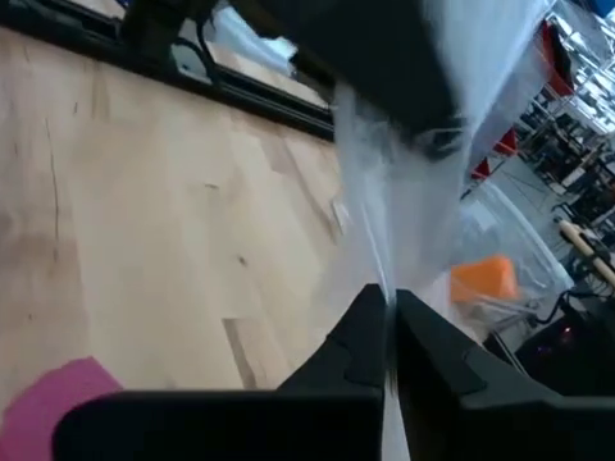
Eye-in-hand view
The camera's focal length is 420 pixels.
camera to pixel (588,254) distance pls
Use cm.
210 centimeters
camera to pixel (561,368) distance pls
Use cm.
209 centimeters
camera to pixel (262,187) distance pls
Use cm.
47 centimeters
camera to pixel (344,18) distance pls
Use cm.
9 centimeters
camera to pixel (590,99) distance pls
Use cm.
416 centimeters
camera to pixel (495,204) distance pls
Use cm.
48 centimeters
